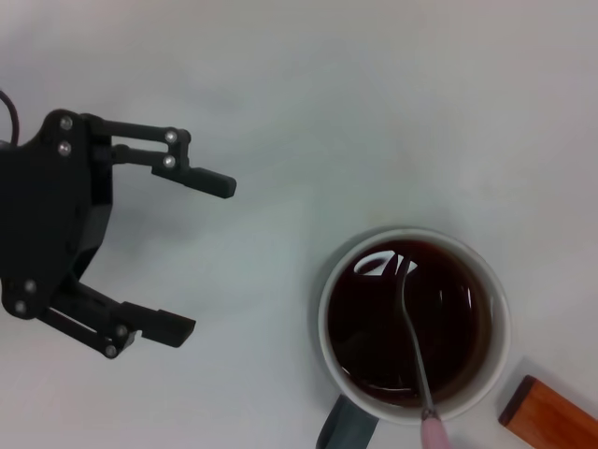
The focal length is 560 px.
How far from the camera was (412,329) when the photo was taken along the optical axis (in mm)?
293

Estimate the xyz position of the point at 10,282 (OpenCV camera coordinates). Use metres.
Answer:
(-0.124, 0.024, 0.240)

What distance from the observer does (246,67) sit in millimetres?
334

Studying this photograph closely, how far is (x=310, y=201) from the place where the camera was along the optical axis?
1.067 ft

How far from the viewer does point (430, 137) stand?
324 millimetres

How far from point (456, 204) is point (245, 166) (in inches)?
4.83

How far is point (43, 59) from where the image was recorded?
0.343 meters

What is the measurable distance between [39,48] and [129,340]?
0.201m

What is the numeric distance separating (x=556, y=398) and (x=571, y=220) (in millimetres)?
96

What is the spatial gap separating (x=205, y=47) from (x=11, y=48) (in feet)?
0.388

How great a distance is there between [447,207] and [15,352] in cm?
26.0

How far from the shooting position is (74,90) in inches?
13.40

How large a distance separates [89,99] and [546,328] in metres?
0.292

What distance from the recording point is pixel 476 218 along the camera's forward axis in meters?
0.318

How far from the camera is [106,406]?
0.322 metres

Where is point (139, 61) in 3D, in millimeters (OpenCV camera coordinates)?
(-99, -98, 339)

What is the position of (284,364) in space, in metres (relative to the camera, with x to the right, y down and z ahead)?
(-0.012, 0.078, 0.318)

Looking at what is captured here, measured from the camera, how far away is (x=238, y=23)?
337 mm
